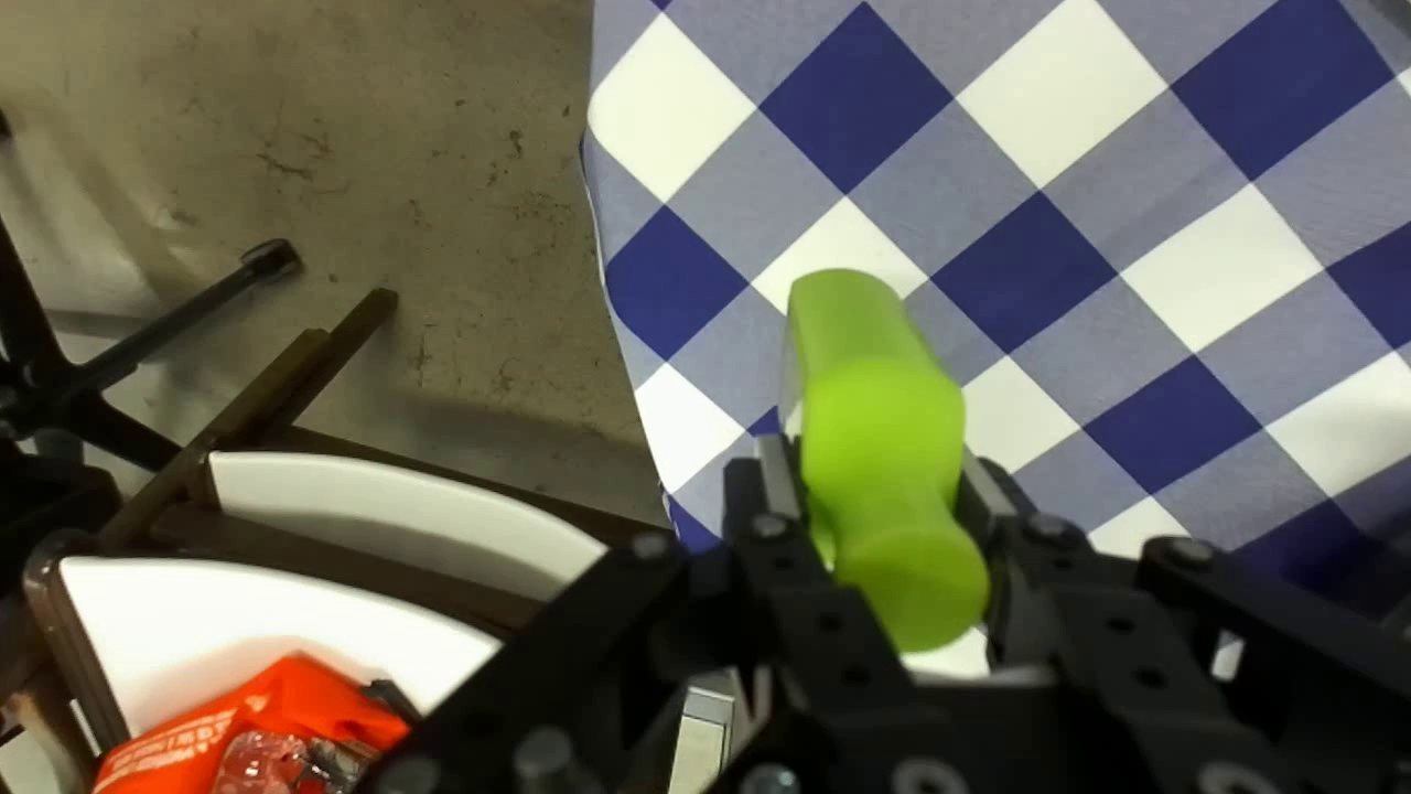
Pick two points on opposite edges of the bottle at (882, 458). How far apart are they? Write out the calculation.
True size ≈ 3.1 cm
Edges: (800, 477), (964, 440)
Size in the image = √((964 - 800)² + (477 - 440)²) = 168 px
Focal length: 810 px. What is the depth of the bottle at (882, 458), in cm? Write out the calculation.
Depth = focal length · true size / size in the image = 810 · 3.1 / 168 = 14.9 cm
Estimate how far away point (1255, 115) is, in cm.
24.1
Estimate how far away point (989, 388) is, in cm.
29.1
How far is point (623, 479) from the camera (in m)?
1.200
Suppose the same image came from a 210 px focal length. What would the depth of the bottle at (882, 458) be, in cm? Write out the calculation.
Depth = focal length · true size / size in the image = 210 · 3.1 / 168 = 3.9 cm
